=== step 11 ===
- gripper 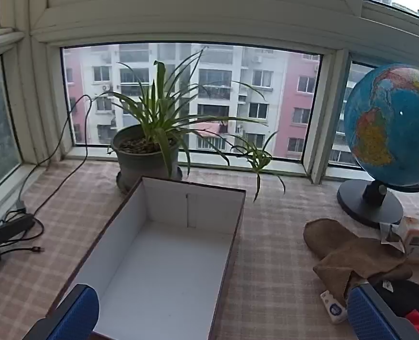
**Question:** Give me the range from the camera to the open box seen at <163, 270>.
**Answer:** about 0.457 m

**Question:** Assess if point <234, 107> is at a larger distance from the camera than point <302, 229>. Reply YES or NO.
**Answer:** YES

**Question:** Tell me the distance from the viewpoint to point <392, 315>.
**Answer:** about 0.075 m

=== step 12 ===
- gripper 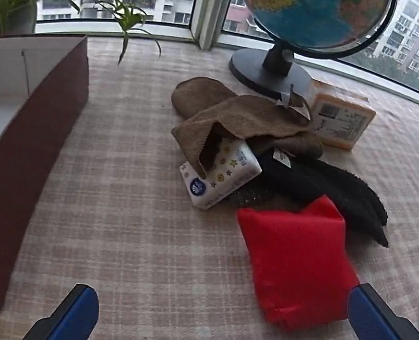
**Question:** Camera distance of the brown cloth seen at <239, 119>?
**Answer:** about 0.312 m

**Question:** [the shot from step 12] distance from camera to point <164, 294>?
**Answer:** about 0.237 m

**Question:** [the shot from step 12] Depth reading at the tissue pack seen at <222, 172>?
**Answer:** about 0.282 m

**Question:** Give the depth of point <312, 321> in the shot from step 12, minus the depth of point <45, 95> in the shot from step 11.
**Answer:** -0.431 m

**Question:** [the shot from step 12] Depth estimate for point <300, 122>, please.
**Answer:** about 0.352 m

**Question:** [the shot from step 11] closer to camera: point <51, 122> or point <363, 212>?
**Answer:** point <363, 212>

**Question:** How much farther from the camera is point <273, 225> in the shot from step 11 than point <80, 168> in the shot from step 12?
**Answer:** 0.258 m

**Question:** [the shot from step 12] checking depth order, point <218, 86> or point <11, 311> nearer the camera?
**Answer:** point <11, 311>

